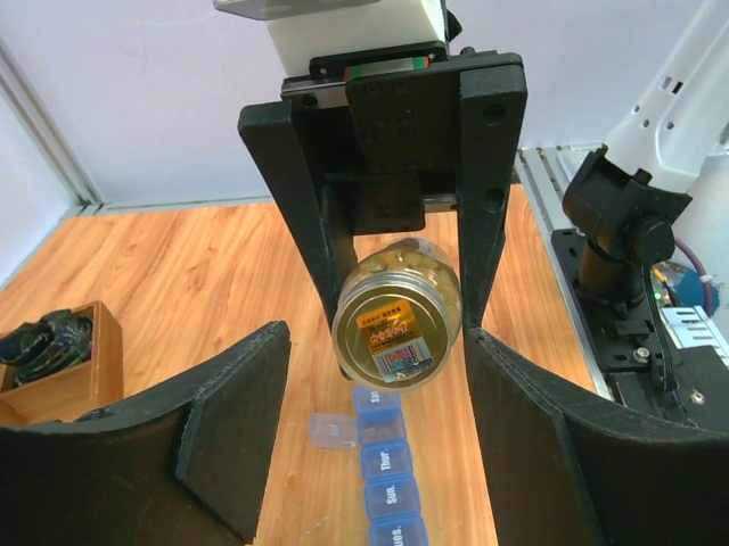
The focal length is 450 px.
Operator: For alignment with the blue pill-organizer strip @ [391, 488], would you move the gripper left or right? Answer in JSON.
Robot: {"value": "right"}
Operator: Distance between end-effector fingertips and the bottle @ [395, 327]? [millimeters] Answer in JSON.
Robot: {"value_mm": 10}
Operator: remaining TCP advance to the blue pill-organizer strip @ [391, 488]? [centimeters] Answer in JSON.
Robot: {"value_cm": 0.9}
